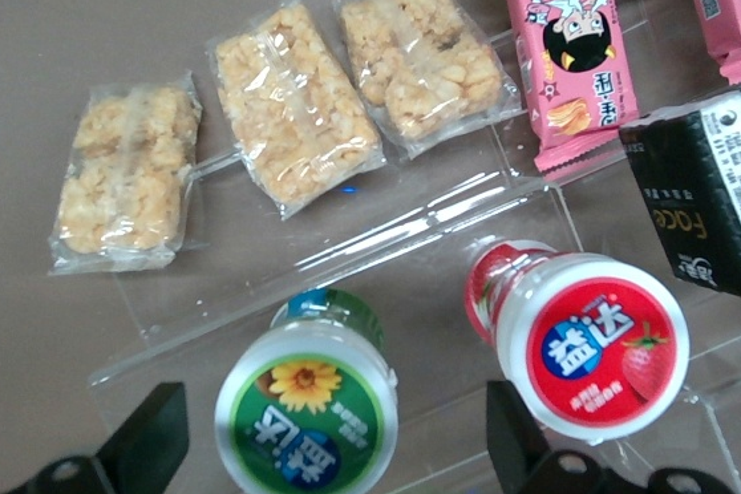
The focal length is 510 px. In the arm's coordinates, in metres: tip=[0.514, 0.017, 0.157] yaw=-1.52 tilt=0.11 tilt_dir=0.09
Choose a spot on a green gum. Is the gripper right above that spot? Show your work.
Green gum: at (307, 416)
Going straight down, the gripper lands at: (341, 386)
Gap right in the image ≈ -0.009 m
Gap up in the image ≈ -0.007 m
Image right, in the arm's axes = (cos(yaw), sin(yaw)) = (cos(-1.52), sin(-1.52)) = (0.051, -0.999)
Image up, in the arm's axes = (-sin(yaw), cos(yaw)) = (0.999, 0.051)
Move = gap right × image right + gap up × image up = -0.009 × (0.051, -0.999) + (-0.007) × (0.999, 0.051) = (-0.007, 0.009) m
Target = tip + move = (0.514, 0.017) + (-0.007, 0.009) = (0.507, 0.026) m
Distance to move = √((-0.007)² + 0.009²) = 0.011 m
Lined up (within 0.02 m)? 0.011 < 0.02, so yes
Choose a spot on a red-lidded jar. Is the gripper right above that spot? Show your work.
Red-lidded jar: at (592, 351)
Going straight down, the gripper lands at: (341, 386)
Gap right in the image ≈ 0.076 m
Gap up in the image ≈ 0.011 m
Image right, in the arm's axes = (cos(yaw), sin(yaw)) = (cos(-1.52), sin(-1.52)) = (0.051, -0.999)
Image up, in the arm's axes = (-sin(yaw), cos(yaw)) = (0.999, 0.051)
Move = gap right × image right + gap up × image up = 0.076 × (0.051, -0.999) + 0.011 × (0.999, 0.051) = (0.015, -0.075) m
Target = tip + move = (0.514, 0.017) + (0.015, -0.075) = (0.529, -0.058) m
Distance to move = √(0.015² + (-0.075)²) = 0.076 m
Lined up (within 0.02 m)? 0.076 ≥ 0.02, so no
